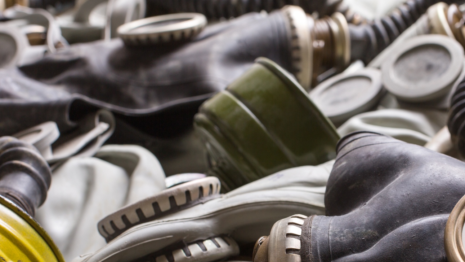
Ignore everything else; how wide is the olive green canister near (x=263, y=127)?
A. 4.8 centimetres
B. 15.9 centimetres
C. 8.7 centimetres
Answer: C. 8.7 centimetres
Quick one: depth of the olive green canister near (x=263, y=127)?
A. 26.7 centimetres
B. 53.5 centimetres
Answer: B. 53.5 centimetres
